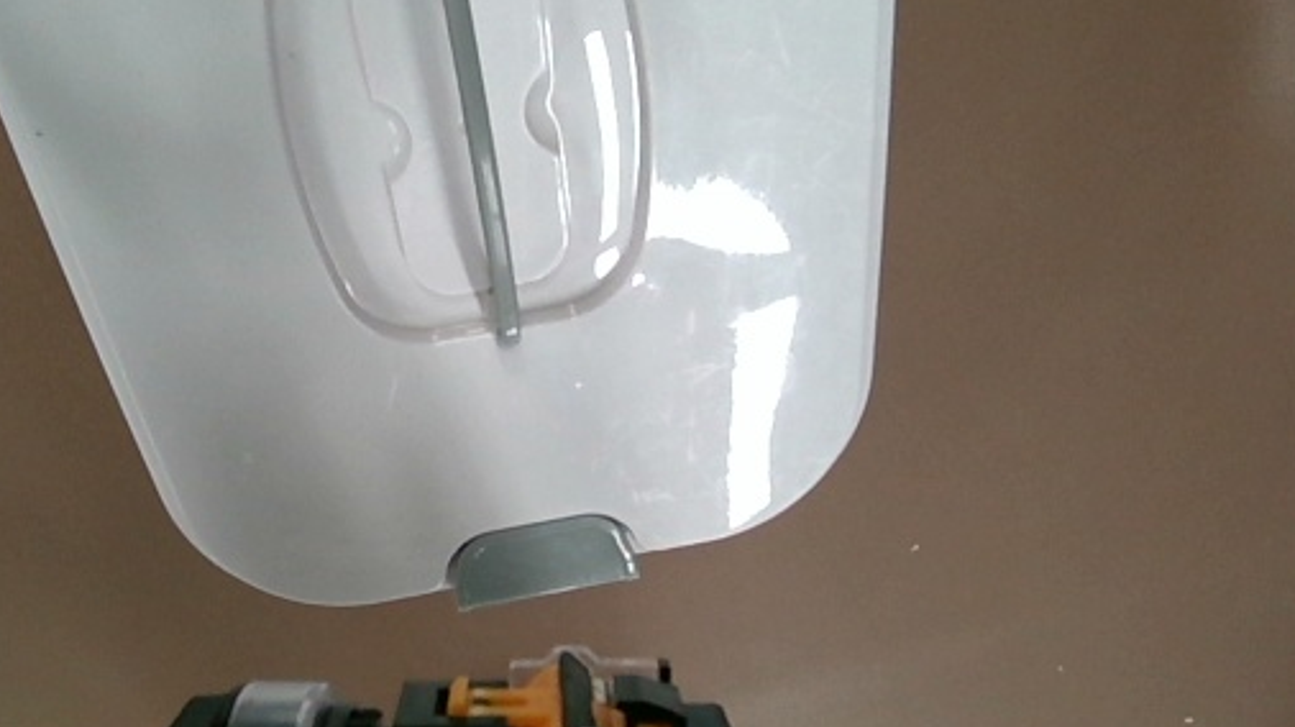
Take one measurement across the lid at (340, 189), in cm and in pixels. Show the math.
True size ≈ 23.6 cm
Edge pixels: (34, 189), (881, 189)
Size in the image = 881 − 34 = 847 px
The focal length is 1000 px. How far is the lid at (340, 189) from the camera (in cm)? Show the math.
Distance = focal length × true size ÷ size in the image = 1000 × 23.6 ÷ 847 = 27.9 cm
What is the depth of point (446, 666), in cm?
57.0
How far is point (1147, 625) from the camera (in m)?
0.622
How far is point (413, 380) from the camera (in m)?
0.304
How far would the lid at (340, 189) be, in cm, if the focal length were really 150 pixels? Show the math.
Distance = focal length × true size ÷ size in the image = 150 × 23.6 ÷ 847 = 4.2 cm
